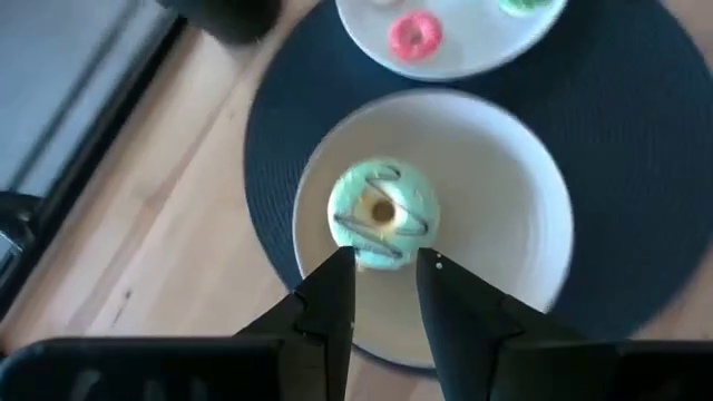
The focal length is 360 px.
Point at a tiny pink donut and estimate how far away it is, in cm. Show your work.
Pixel: (414, 32)
Endpoints: (390, 43), (441, 30)
Size in pixels = √((441 - 390)² + (43 - 30)²) = 53 px
True size ≈ 4.3 cm
Depth = focal length · true size / size in pixels = 360 · 4.3 / 53 = 29.2 cm
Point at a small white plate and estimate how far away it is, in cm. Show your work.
Pixel: (488, 37)
Endpoints: (353, 40), (538, 40)
Size in pixels = 538 - 353 = 185 px
True size ≈ 14.8 cm
Depth = focal length · true size / size in pixels = 360 · 14.8 / 185 = 28.8 cm
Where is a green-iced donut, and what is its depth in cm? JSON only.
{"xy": [382, 207], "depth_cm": 26.3}
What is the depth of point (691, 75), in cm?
27.0
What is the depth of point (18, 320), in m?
0.348
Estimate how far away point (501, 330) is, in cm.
6.1
